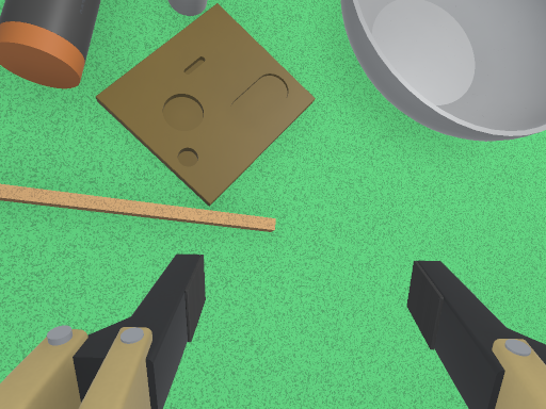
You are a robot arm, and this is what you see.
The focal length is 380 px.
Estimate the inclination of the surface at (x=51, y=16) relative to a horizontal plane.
Roughly 23°
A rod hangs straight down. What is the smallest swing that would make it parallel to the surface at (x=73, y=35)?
Roughly 35°
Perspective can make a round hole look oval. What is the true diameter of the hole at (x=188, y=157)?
Roughly 0.6 in
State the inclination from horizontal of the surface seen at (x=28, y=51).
Roughly 90°
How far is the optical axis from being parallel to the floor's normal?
Roughly 19°
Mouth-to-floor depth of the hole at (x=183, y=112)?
Roughly 0.2 in
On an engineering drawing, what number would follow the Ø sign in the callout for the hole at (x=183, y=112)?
Roughly 1.3 in
